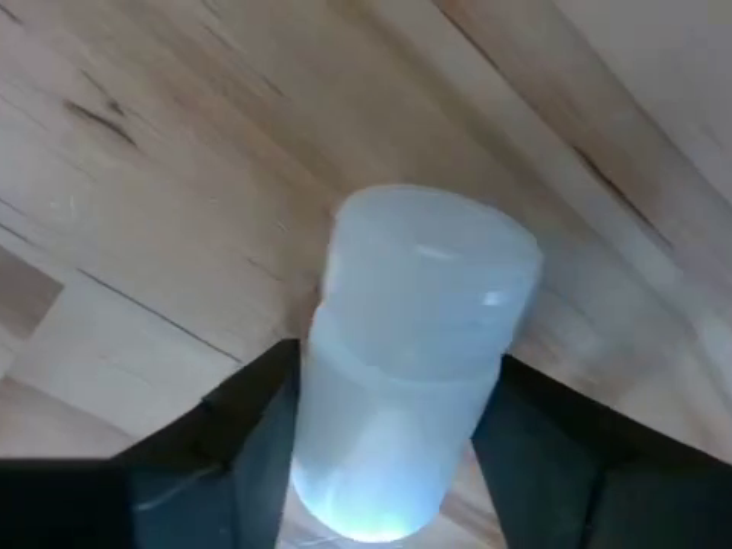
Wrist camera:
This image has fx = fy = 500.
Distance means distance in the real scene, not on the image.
I'm wondering how far the point at 726,134 is from the point at 691,237. -> About 2.2 cm.
Is the pale bottle seen at 410,359 nearer than 4 cm to the camera or not? -> No.
Estimate how far from the lens the point at 691,237 is. -> About 10.6 cm.
